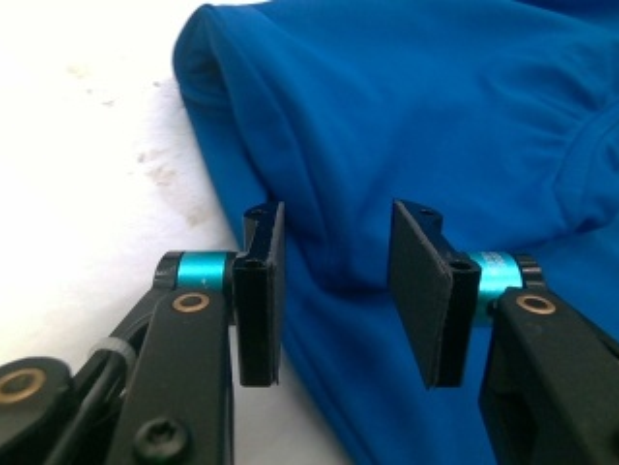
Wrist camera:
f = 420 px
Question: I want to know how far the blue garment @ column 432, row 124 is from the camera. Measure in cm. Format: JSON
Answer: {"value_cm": 15.3}

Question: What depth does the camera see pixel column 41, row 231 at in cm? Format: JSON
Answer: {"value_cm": 11.6}

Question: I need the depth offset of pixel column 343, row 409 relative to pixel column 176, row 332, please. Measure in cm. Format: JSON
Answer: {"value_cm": 4.6}

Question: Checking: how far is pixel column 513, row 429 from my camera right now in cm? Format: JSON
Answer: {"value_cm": 6.9}

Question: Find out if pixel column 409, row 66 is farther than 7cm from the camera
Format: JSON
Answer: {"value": true}

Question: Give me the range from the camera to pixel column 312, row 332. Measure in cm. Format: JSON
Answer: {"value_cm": 10.2}

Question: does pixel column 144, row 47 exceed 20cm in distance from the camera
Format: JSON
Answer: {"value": false}

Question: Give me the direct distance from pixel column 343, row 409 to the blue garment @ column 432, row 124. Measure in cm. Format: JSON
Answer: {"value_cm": 10.2}

